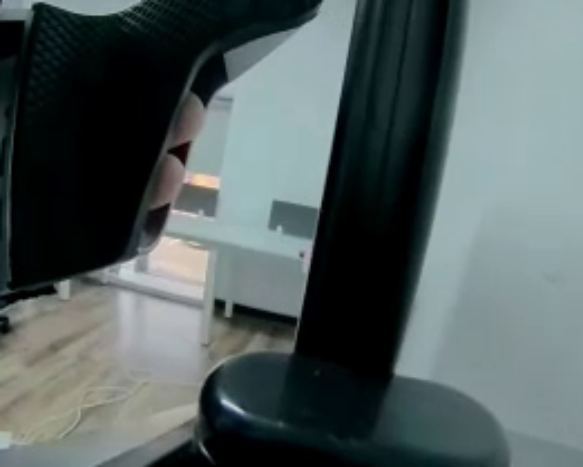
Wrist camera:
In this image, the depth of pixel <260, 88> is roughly 2.314 meters.
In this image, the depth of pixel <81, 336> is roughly 1.759 meters.
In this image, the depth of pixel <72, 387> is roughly 1.338 meters.
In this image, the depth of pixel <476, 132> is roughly 1.333 meters.
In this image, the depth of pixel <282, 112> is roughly 2.308 meters.
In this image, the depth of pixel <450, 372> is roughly 1.184 meters.
